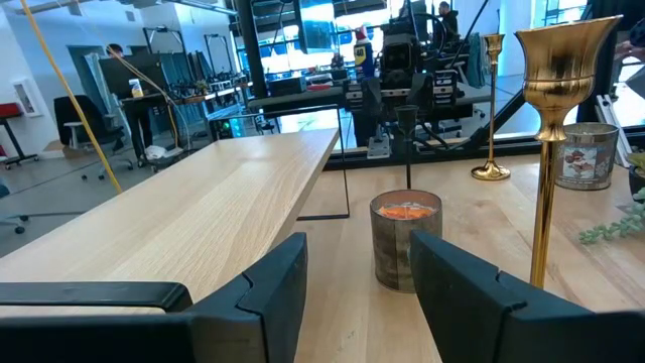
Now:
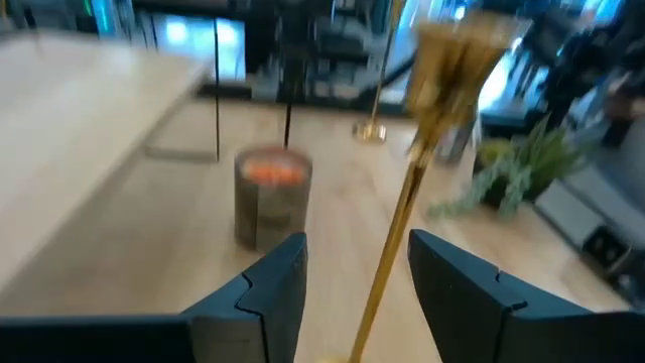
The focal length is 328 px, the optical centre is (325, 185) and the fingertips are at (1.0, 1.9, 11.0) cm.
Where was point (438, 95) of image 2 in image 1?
[554, 76]
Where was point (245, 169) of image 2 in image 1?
[379, 209]
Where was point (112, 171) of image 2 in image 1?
[285, 222]
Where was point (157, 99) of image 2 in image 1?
[307, 163]
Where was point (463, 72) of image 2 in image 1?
[569, 51]
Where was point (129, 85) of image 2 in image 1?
[284, 160]
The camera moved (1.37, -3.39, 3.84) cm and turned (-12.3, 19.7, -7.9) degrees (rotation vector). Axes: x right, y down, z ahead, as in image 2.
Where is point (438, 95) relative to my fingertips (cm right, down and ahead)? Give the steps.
In image 1: (554, 76)
Lens distortion: small
Corrected for the turn = (554, 76) rotated by (12.3, -19.7, 7.9) degrees = (441, 40)
Parallax in y = 40 - 95 = -55 px
Pixels from centre = 40 - 185 = -145 px
Depth = (focal length * move down - pixels from centre * move ahead) / parallax = (328 * (-3.39) - (-145) * 3.84) / (-55) = (-1111.92 - (-556.8)) / (-55) = -555.12 / (-55) = 10.1 cm
Right of the camera = (x - centre x) * depth / focal length = (438 - 325) * 10.1 / 328 = 3.5 cm
Down from the camera = (y - centre y) * depth / focal length = (95 - 185) * 10.1 / 328 = -2.8 cm
From the fingertips = (right, down, depth) - fingertips = (3.5, -2.8, 10.1) - (1.0, 1.9, 11.0) = (2.5, -4.7, -0.9) cm
Between the fingers? no
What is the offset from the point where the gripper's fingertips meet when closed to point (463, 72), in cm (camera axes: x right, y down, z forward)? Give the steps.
In image 1: (569, 51)
Lens distortion: small
Corrected for the turn = (569, 51) rotated by (12.3, -19.7, 7.9) degrees = (457, 20)
Parallax in y = 20 - 72 = -52 px
Pixels from centre = 20 - 185 = -165 px
Depth = (focal length * move down - pixels from centre * move ahead) / parallax = (328 * (-3.39) - (-165) * 3.84) / (-52) = (-1111.92 - (-633.6)) / (-52) = -478.32 / (-52) = 9.2 cm
Right of the camera = (x - centre x) * depth / focal length = (463 - 325) * 9.2 / 328 = 3.9 cm
Down from the camera = (y - centre y) * depth / focal length = (72 - 185) * 9.2 / 328 = -3.2 cm
From the fingertips = (right, down, depth) - fingertips = (3.9, -3.2, 9.2) - (1.0, 1.9, 11.0) = (2.9, -5.1, -1.8) cm
Between the fingers? no
